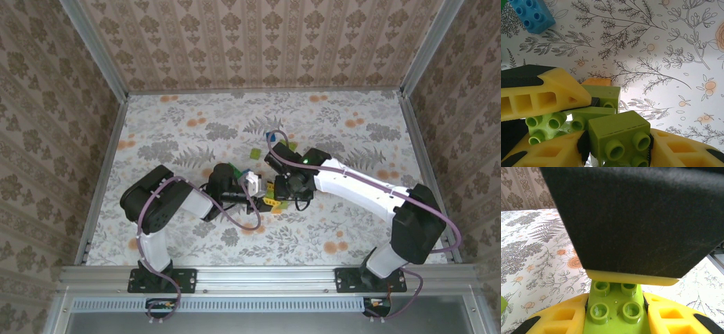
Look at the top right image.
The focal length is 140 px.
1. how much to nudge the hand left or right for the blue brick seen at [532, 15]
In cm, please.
9.8 cm left, more or less.
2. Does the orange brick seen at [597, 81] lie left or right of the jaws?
Left, as far as I can tell.
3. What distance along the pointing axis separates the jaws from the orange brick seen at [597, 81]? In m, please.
Around 0.093 m forward.
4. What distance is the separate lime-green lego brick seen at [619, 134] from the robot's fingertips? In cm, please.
Estimated at 2.4 cm.
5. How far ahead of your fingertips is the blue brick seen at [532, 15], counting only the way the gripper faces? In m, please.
Roughly 0.113 m.
